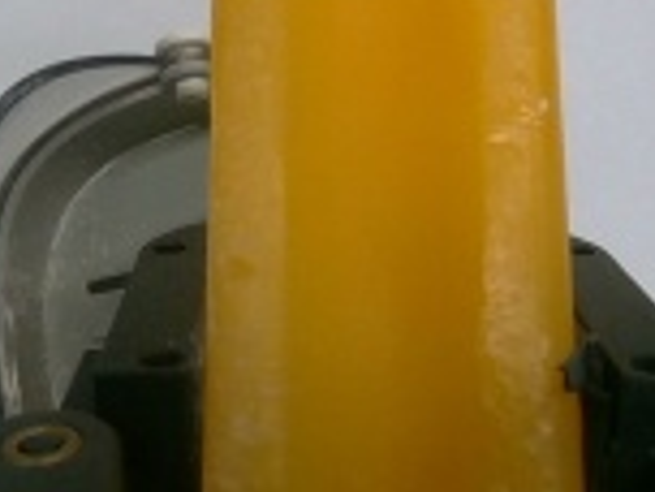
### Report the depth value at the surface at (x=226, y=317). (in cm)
roughly 8.2 cm

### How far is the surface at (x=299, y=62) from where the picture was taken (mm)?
roughly 89 mm

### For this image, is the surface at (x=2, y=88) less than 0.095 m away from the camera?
nope

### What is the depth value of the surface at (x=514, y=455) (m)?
roughly 0.078 m

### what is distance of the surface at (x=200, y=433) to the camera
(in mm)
roughly 81 mm

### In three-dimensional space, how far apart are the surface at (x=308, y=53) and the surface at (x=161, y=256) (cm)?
roughly 3.1 cm

